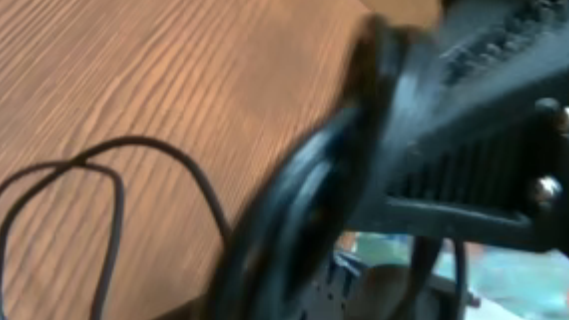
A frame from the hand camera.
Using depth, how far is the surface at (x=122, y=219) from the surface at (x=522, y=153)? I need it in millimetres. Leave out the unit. 357
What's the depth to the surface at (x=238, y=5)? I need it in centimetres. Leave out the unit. 68.0
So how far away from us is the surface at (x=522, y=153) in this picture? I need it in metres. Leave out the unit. 0.159
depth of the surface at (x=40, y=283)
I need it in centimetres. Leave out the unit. 40.7
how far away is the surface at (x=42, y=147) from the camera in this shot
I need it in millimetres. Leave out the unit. 456
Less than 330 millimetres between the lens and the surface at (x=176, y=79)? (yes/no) no
